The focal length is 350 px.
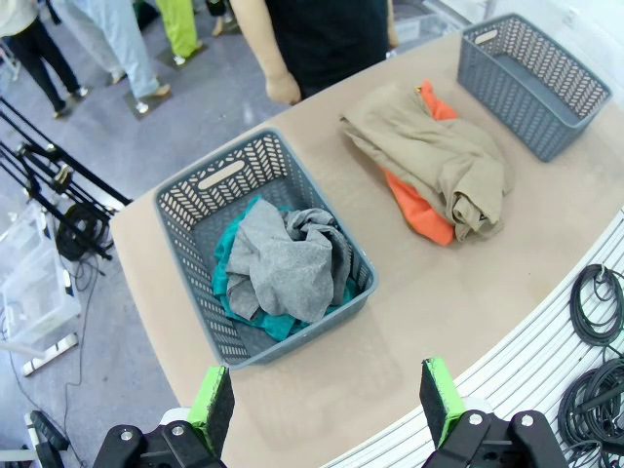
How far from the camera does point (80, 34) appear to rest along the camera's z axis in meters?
1.66

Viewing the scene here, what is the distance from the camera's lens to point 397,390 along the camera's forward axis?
19.26 inches

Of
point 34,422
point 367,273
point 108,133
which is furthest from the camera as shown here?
point 108,133

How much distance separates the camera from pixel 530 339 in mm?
621

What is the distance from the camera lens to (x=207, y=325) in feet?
1.42

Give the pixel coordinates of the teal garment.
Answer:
(220,278)

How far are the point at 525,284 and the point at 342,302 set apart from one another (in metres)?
0.31

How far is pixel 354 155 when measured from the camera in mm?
635

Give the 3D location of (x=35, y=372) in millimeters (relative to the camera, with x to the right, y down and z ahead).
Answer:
(-1561, 684, 1422)

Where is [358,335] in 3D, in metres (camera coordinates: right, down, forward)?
(0.063, 0.132, 0.524)

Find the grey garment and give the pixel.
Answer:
(289, 264)

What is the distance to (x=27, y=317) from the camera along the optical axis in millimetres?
1482

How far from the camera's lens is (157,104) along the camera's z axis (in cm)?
195.9

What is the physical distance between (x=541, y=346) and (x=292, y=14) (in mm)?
886

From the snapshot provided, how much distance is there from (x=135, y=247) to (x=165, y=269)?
3.53 inches

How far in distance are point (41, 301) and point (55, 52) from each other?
69.68 inches

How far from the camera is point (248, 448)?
18.76 inches

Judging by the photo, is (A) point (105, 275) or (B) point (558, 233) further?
(A) point (105, 275)

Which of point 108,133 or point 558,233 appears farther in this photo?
point 108,133
